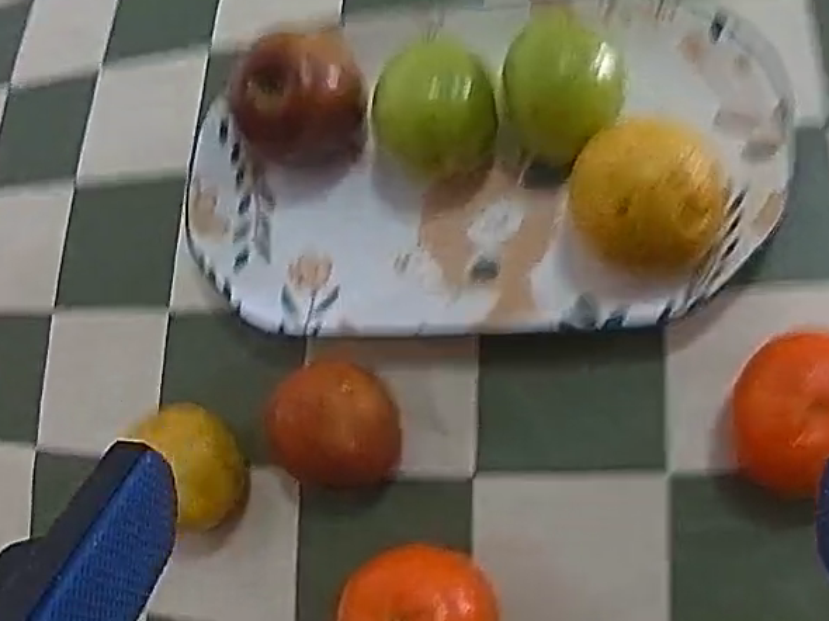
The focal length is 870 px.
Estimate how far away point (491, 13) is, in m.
0.398
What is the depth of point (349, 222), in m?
0.394
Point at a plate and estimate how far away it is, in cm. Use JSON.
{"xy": [339, 252], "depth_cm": 38.9}
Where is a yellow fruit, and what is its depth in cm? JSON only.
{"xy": [651, 181], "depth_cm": 30.6}
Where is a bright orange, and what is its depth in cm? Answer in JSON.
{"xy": [416, 620], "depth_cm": 28.7}
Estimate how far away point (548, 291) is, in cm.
35.5
